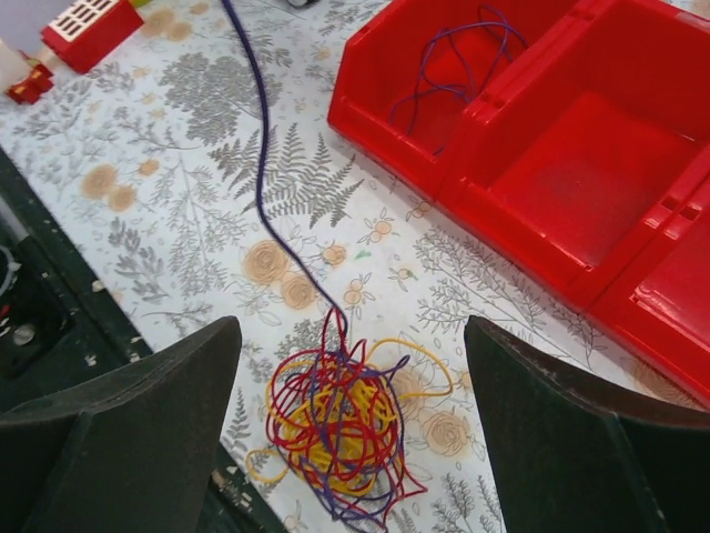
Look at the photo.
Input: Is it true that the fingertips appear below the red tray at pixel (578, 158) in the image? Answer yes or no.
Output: Yes
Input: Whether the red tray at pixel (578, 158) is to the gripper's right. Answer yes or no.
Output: Yes
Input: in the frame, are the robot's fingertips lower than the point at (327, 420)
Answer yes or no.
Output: No
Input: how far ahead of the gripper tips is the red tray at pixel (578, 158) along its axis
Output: Around 19.6 centimeters
